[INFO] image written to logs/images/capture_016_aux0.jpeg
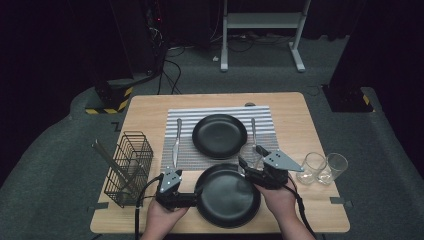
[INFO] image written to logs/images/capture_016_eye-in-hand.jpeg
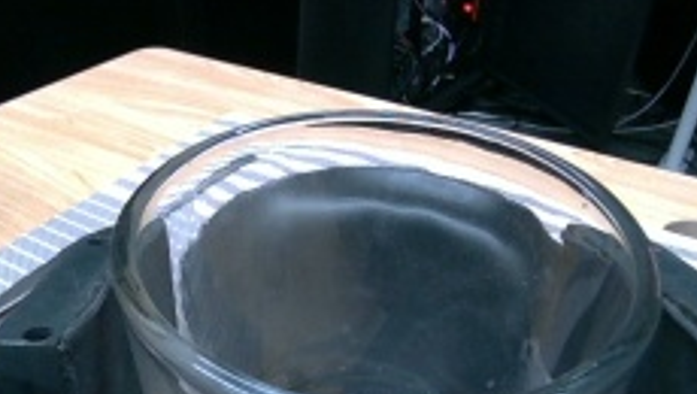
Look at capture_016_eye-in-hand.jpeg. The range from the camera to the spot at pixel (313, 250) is 12.9 centimetres.
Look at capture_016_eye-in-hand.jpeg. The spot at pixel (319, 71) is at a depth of 160.4 centimetres.
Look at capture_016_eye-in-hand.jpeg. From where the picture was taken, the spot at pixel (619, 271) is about 8.6 centimetres away.
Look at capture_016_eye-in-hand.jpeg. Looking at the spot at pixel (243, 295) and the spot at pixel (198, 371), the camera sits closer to the spot at pixel (198, 371).
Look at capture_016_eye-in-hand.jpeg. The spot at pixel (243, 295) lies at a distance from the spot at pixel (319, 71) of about 151.7 centimetres.
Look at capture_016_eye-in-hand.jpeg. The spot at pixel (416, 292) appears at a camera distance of 13.0 centimetres.
